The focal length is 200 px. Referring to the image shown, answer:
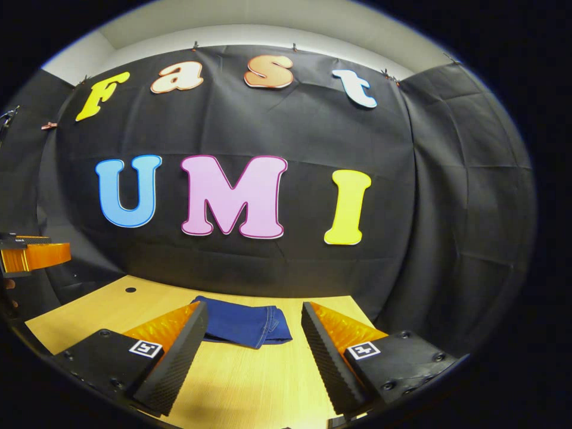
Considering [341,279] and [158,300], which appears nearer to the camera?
[158,300]

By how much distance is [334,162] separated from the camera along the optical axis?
2.096ft

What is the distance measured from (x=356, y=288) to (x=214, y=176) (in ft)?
2.62

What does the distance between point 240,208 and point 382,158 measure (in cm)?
59.5

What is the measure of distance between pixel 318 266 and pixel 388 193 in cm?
44.1

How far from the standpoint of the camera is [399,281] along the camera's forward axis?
77.1 centimetres

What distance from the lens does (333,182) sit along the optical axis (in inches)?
25.46

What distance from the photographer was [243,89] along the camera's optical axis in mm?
529

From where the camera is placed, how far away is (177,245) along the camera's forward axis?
24.69 inches

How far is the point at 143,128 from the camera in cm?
50.1

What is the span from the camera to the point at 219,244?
0.65m

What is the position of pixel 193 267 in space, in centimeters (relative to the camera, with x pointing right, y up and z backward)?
(-35.8, -24.1, -65.6)

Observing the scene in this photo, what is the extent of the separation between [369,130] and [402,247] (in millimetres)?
591

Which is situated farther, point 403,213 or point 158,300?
point 403,213

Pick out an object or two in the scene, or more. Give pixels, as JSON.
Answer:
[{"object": "jeans", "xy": [245, 325]}]

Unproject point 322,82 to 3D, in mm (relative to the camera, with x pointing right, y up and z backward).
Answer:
(174, 578, -566)

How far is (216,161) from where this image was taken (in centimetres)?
56.5
